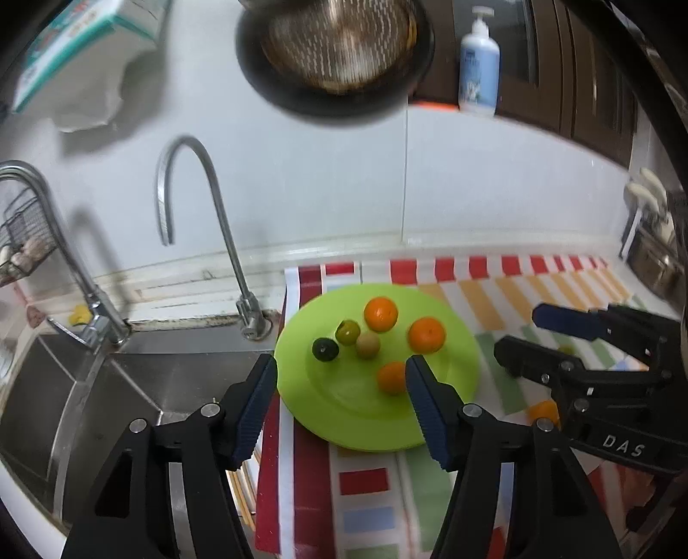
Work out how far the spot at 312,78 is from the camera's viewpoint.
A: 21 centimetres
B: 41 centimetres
A
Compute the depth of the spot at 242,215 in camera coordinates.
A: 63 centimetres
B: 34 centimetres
B
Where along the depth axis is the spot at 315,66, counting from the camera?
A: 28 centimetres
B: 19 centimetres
B
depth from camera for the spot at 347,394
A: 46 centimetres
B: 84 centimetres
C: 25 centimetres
C
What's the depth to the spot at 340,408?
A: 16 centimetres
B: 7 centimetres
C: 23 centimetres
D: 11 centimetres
C
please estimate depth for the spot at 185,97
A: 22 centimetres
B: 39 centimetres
A
